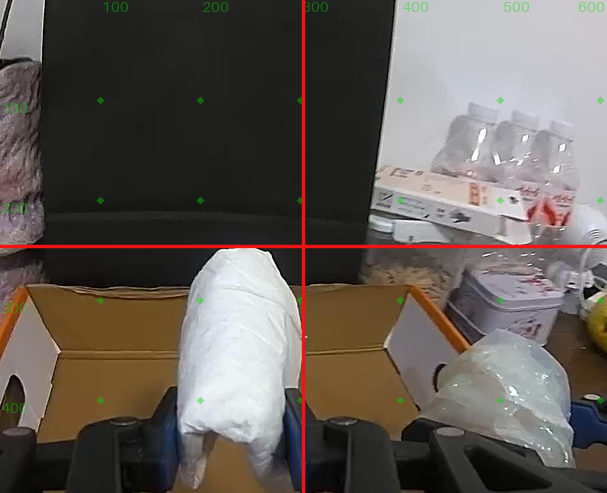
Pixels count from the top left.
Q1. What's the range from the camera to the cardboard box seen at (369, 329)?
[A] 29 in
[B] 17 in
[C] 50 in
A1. B

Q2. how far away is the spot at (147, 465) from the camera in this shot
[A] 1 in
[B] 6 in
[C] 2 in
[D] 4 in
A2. D

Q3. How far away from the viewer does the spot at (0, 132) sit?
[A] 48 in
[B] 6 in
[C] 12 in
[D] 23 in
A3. C

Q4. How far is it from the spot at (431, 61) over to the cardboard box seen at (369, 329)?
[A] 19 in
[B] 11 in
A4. B

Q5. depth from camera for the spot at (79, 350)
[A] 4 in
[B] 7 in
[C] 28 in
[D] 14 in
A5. D

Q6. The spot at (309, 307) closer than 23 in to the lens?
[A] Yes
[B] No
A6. A

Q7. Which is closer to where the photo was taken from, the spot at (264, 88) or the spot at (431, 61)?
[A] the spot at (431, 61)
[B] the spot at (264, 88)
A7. B

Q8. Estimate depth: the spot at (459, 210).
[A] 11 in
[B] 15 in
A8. B

